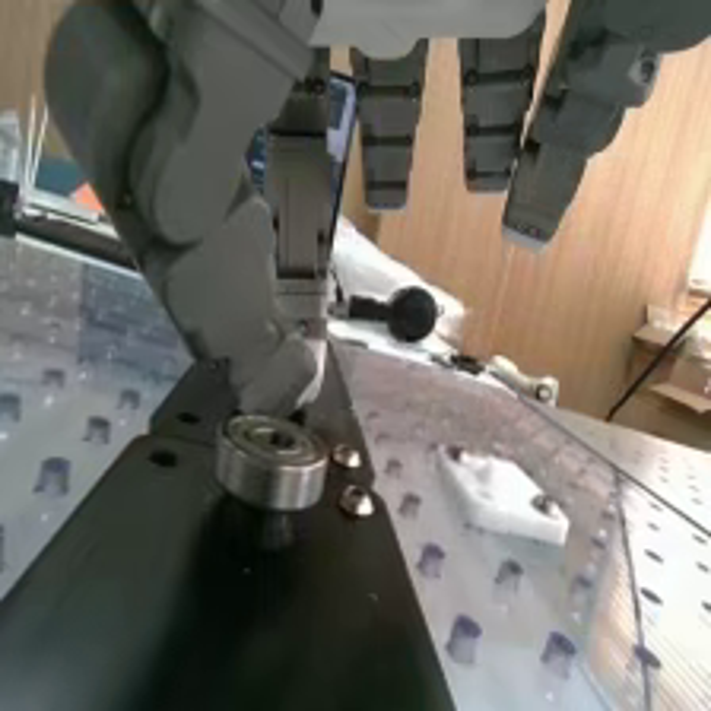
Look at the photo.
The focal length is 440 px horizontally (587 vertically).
(1) Pick the nearer of the surface at (226, 538) and the white bracket seen at (503, 496).
Solution: surface at (226, 538)
(2) what depth is the surface at (188, 452) at
[centimeters] Leave out the unit.
Solution: 11.4
(3) Compare the depth of the surface at (357, 185) and the black plate seen at (318, 620). Which is farther?
Solution: surface at (357, 185)
(4) Depth difference? the surface at (496, 255) vs. the surface at (30, 528). [centimeters] Leave out the unit.
Solution: 264.3
(5) I want to know how far the metal roller seen at (274, 461) is from the camera. [centimeters] Leave out the unit.
Solution: 8.5
(6) For this image, determine the depth of the surface at (163, 639). [centimeters] Leave out the unit.
Solution: 6.3
(7) The surface at (284, 566) — depth (centimeters)? Leave out the unit.
Solution: 8.6
